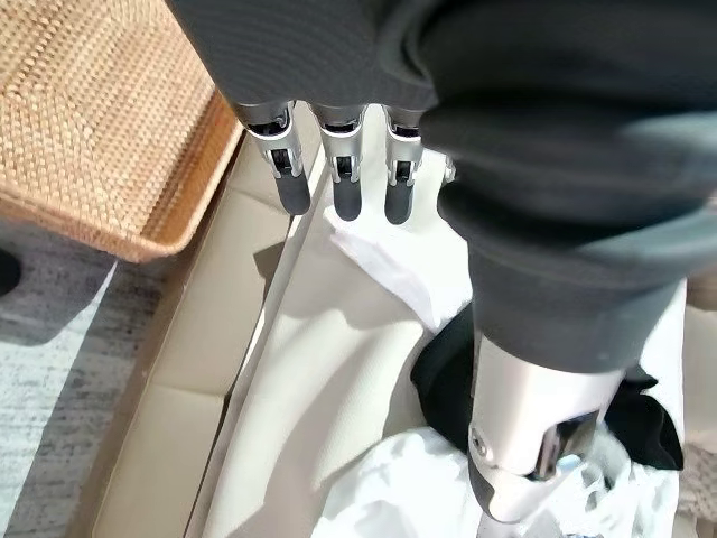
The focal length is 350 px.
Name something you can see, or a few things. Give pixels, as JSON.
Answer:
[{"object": "basket", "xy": [101, 113]}]

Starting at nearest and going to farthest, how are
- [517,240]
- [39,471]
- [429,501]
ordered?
1. [517,240]
2. [429,501]
3. [39,471]

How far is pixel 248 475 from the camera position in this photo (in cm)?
33.1

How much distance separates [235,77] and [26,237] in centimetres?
54.7

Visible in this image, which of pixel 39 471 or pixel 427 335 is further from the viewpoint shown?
pixel 39 471

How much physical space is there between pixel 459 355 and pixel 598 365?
24.3cm

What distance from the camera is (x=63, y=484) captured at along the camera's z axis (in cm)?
46.0

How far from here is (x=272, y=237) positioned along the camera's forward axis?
41.8 cm

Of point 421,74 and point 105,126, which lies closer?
point 421,74

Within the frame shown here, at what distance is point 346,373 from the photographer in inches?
13.31

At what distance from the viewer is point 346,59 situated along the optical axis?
0.065 m

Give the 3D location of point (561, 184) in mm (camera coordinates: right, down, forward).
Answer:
(25, -14, 48)

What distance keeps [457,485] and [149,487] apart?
292 mm

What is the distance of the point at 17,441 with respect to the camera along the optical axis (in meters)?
0.430

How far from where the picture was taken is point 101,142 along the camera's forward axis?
0.387 m

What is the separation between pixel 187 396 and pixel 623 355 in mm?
388

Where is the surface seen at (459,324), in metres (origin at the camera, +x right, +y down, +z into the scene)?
(0.078, 0.033, 0.319)

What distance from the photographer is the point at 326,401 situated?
0.335 m
